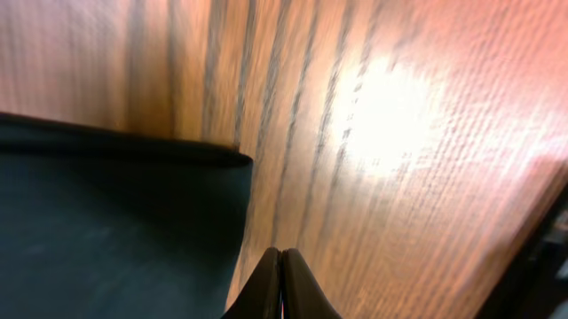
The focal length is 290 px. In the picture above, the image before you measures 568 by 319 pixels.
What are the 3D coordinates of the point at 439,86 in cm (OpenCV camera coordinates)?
(5.9, -2.7, 10.6)

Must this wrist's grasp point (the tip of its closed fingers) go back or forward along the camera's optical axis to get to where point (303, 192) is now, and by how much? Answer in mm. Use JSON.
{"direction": "forward", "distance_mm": 19}

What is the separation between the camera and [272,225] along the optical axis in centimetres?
11.8

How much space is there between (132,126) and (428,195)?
0.397ft

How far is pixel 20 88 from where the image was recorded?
82 millimetres

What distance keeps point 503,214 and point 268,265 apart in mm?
130

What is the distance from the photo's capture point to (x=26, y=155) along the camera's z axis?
0.089 meters

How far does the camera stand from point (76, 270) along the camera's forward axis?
10.9cm

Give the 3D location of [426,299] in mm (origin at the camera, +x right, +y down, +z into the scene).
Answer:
(80, 78, 157)

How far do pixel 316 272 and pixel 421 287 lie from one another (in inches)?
2.48

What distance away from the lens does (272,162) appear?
0.349 feet

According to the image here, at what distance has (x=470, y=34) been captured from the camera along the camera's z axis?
0.100 metres

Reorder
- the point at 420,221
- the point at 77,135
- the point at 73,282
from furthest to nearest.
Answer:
the point at 420,221 → the point at 73,282 → the point at 77,135

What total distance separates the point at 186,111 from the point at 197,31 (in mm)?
25

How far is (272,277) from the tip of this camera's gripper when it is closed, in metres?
0.025

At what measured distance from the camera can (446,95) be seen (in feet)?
0.356

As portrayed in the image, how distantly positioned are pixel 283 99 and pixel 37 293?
0.119 metres

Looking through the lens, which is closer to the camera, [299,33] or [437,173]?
[299,33]

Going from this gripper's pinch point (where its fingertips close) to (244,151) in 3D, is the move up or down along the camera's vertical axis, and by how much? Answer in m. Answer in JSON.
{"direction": "up", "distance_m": 0.037}

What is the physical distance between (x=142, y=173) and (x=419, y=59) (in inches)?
4.09

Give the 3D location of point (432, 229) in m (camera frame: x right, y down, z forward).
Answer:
(0.072, 0.034, 0.136)

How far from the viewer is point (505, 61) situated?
0.353ft

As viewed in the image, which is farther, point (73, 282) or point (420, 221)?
point (420, 221)

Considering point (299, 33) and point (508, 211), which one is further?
point (508, 211)

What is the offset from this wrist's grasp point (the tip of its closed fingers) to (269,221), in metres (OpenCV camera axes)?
(-0.005, -0.009, 0.022)

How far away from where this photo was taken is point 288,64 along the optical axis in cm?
9.3

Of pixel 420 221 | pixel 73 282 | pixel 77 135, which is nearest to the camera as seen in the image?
pixel 77 135
